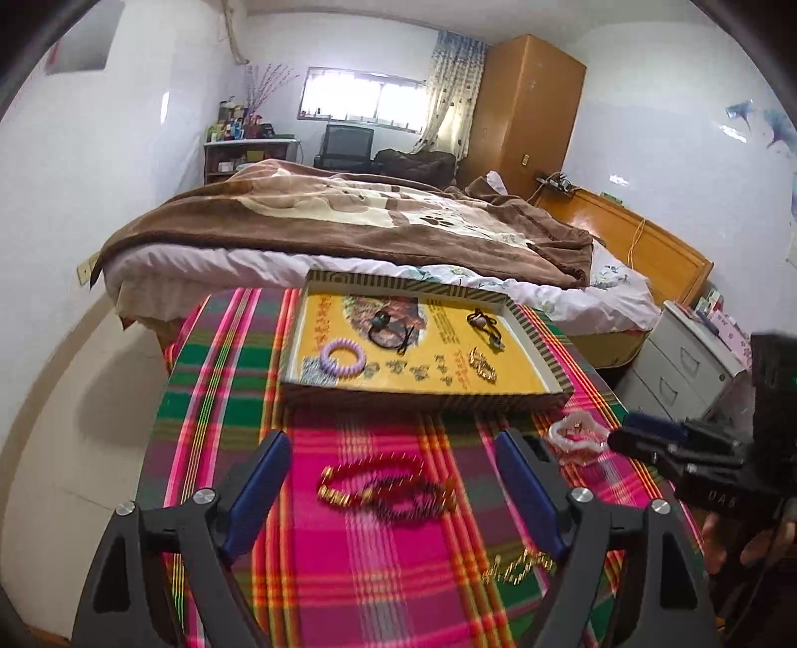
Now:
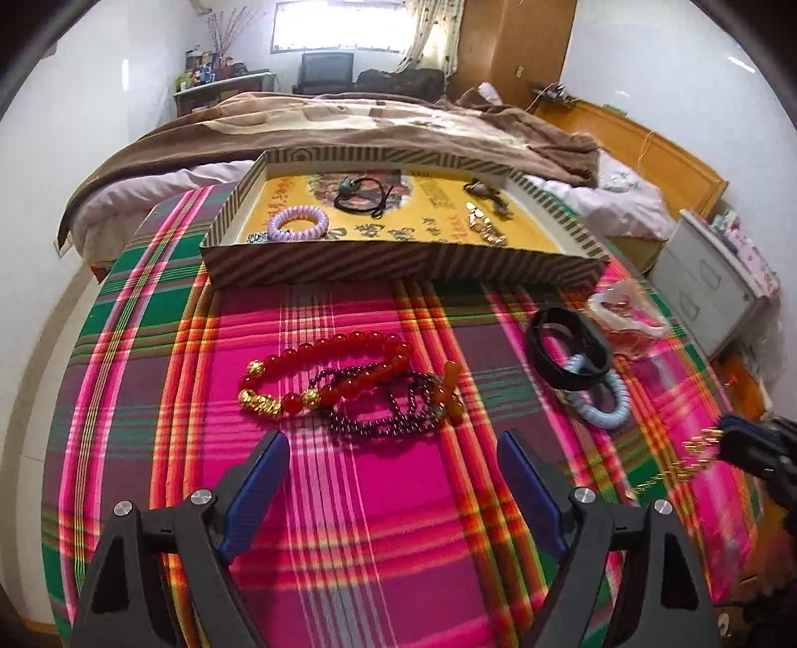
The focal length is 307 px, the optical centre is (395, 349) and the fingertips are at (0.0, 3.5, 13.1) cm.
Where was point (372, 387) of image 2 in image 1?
[402, 489]
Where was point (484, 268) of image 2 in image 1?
[477, 406]
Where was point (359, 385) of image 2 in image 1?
[395, 489]
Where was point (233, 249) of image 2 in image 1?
[304, 386]
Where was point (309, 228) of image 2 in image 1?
[352, 363]
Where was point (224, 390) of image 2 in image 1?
[304, 485]
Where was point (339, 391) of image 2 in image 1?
[383, 492]
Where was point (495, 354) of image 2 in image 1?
[479, 469]
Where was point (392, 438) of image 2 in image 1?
[414, 519]
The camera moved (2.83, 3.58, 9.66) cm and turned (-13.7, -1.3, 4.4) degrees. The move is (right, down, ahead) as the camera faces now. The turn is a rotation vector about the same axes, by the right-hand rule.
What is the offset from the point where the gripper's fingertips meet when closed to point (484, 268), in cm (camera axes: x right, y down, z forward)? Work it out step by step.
Same point in image 1: (477, 406)
Lens distortion: too large to triangulate
Estimated depth ≈ 20.6 cm
Right of the camera ≈ 6.3 cm
Down from the camera ≈ -5.7 cm
From the fingertips = (right, down, depth) − fingertips = (6.3, -5.7, 20.6) − (0.0, 3.5, 13.1) = (6.3, -9.2, 7.5) cm
Between the fingers? no
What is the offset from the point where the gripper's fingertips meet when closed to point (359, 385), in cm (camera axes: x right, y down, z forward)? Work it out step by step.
Same point in image 1: (395, 489)
Lens distortion: small
With the camera's turn undone = (395, 489) rotated by (13.7, 1.3, -4.4) degrees = (409, 407)
Shift in x = 409 − 359 = 50 px
Pixels from centre = 409 − 395 = 14 px
Depth = (focal length × move right − pixels from centre × move ahead) ÷ shift = (307 × 2.83 − 14 × 9.66) ÷ 50 = (868.81 − 135.24) ÷ 50 = 733.57 ÷ 50 = 14.7 cm
Right of the camera = (x − centre x) × depth ÷ focal length = (359 − 395) × 14.7 ÷ 307 = -1.7 cm
Down from the camera = (y − centre y) × depth ÷ focal length = (385 − 349) × 14.7 ÷ 307 = 1.7 cm
From the fingertips = (right, down, depth) − fingertips = (-1.7, 1.7, 14.7) − (0.0, 3.5, 13.1) = (-1.7, -1.8, 1.6) cm
Between the fingers? no
